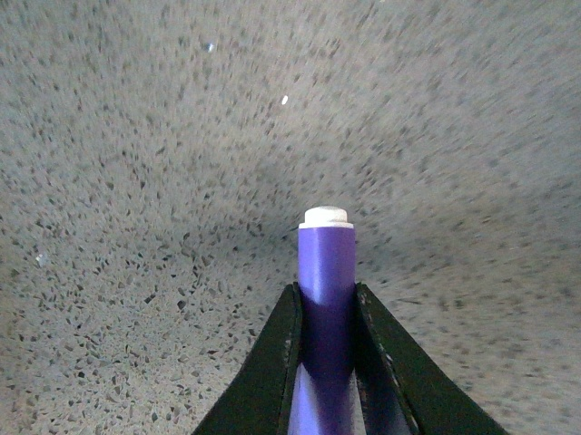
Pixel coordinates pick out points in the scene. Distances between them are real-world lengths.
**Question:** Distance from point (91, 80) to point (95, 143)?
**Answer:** 0.025m

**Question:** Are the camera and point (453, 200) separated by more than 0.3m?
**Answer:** no

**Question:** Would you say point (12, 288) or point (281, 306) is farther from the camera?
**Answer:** point (12, 288)

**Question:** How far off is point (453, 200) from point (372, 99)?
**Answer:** 0.047m

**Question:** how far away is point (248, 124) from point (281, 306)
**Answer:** 0.073m

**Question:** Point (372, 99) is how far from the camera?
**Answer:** 0.134m

